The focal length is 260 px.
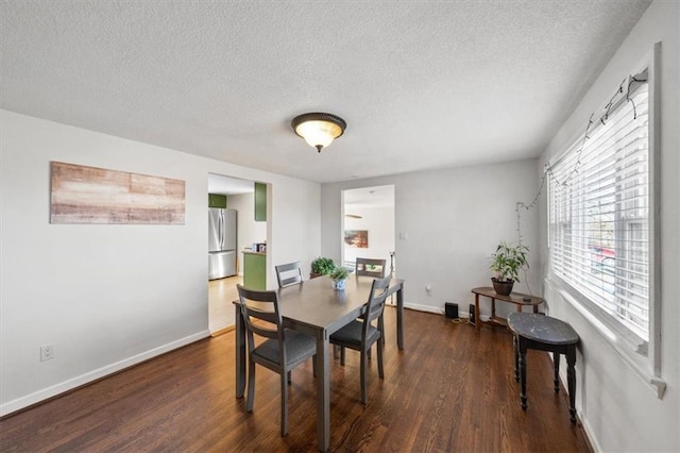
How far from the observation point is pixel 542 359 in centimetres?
272

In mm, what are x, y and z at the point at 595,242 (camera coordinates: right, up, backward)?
(1680, -108, -1707)

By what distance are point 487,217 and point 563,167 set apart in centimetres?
148

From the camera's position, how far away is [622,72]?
1306 millimetres

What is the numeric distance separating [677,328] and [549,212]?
2.25m

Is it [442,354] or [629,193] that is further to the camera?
[442,354]

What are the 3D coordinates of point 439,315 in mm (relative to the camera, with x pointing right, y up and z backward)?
(1549, -1383, -4047)

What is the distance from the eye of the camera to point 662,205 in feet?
3.31

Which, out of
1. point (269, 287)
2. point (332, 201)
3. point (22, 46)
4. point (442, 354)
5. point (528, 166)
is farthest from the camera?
point (332, 201)

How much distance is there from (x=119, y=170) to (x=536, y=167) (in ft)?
16.0

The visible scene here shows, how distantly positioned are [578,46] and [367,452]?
2.53m

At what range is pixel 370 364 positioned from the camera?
8.70 ft

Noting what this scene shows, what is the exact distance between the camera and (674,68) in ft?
3.06

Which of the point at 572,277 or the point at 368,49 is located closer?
the point at 368,49

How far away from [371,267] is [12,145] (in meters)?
3.63

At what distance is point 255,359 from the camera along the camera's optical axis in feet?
6.43

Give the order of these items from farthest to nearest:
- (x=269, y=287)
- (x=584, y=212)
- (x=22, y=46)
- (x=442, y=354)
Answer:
(x=269, y=287) > (x=442, y=354) > (x=584, y=212) > (x=22, y=46)

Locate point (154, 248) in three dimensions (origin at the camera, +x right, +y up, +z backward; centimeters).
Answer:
(-204, -24, -286)

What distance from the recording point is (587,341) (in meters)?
1.75

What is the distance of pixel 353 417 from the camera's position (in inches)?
75.2

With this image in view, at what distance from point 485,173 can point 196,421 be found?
4.27 metres

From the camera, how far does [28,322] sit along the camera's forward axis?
82.3 inches

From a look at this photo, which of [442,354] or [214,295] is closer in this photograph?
[442,354]
